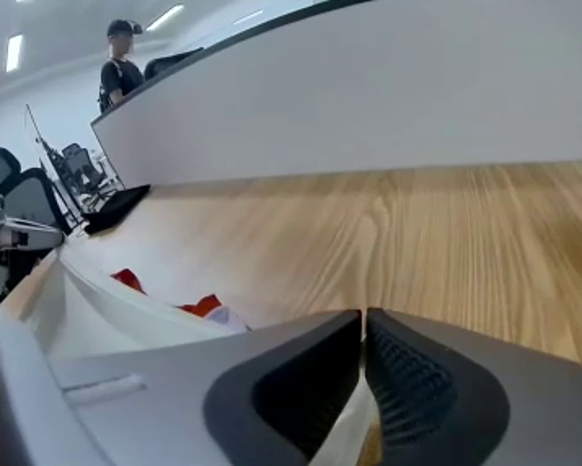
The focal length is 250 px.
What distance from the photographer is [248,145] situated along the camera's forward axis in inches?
17.10

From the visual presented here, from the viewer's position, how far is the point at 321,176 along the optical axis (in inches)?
15.22

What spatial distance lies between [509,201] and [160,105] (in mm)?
631

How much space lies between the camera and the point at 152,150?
23.30 inches

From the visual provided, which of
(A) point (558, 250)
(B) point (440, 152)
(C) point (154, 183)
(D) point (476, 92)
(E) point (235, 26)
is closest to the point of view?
(A) point (558, 250)

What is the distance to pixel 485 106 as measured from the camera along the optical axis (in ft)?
0.689

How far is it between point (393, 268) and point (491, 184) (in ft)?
0.553

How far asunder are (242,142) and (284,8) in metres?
5.090

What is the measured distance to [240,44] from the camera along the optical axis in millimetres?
314

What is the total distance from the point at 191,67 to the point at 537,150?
22.21 inches

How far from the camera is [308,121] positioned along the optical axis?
1.136 ft

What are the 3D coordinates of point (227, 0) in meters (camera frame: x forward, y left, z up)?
(3.845, 1.652, 4.522)

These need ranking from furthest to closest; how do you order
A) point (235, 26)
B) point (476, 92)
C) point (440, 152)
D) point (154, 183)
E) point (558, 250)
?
point (235, 26)
point (154, 183)
point (440, 152)
point (476, 92)
point (558, 250)

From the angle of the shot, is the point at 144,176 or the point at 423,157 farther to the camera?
the point at 144,176

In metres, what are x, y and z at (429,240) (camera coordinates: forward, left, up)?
(0.207, -0.128, -0.010)

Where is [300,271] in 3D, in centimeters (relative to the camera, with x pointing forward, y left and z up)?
(24.5, -0.9, -3.7)

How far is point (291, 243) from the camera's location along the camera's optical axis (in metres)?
0.284

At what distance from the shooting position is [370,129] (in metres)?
0.308

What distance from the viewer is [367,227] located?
255 millimetres

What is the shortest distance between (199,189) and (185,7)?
20.981 feet

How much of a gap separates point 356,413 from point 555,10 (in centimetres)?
41.9

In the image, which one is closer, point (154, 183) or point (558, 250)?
point (558, 250)

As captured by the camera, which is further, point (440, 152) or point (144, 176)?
point (144, 176)
